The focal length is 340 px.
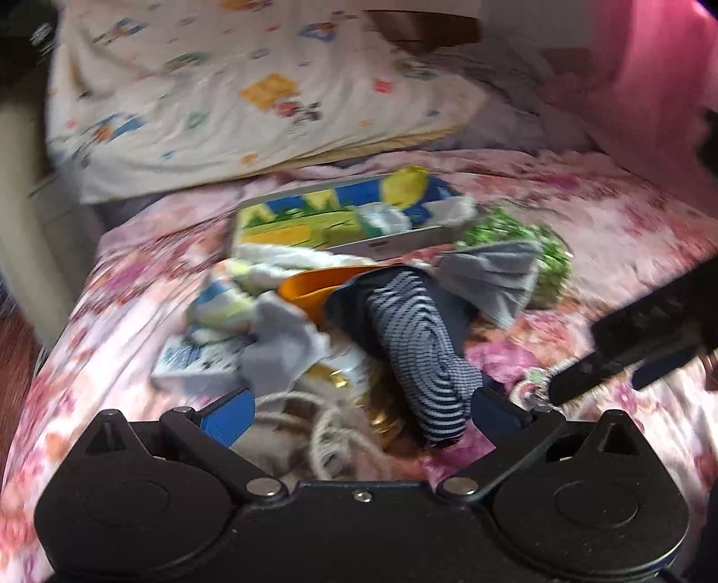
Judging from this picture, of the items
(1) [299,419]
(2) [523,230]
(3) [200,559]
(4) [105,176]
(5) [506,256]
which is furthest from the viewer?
(4) [105,176]

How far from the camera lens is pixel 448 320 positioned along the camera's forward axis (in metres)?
0.273

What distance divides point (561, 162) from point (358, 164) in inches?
20.94

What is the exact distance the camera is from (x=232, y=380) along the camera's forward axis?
27.3cm

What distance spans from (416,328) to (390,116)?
60.4 centimetres

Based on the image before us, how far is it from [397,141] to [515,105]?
406mm

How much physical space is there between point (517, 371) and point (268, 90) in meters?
0.717

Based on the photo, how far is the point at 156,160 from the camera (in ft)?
1.771

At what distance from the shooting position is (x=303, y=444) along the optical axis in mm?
206

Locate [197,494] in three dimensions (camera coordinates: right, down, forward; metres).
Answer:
(-0.032, 0.036, 0.052)

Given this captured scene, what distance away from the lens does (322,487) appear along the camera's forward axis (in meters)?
0.060

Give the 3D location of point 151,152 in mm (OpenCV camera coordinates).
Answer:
(-438, -324, 536)

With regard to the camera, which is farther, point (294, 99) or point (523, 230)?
point (294, 99)

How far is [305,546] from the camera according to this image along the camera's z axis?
4.5 cm

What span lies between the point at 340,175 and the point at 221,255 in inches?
13.23

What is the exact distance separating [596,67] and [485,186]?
0.735m

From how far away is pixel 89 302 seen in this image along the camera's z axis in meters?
0.421

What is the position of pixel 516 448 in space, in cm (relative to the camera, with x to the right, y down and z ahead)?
(3.8, 3.4, 7.2)

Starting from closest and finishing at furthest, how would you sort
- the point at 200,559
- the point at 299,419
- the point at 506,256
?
1. the point at 200,559
2. the point at 299,419
3. the point at 506,256

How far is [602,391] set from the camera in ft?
0.788

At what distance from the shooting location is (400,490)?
6.0 cm

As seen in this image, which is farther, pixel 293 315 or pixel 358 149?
pixel 358 149

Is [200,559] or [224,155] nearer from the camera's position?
[200,559]
